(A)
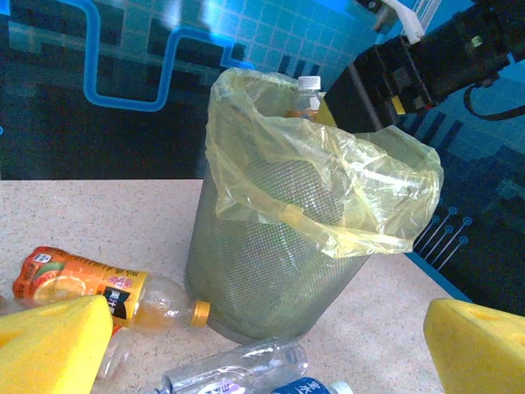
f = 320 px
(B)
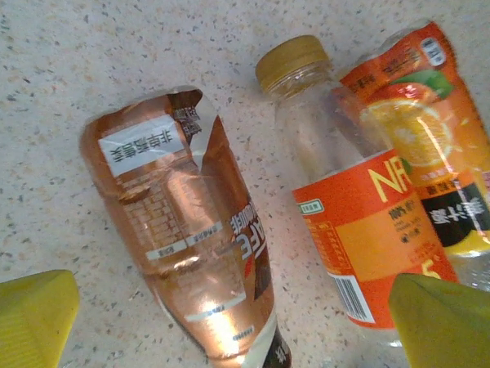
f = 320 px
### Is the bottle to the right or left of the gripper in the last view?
Right

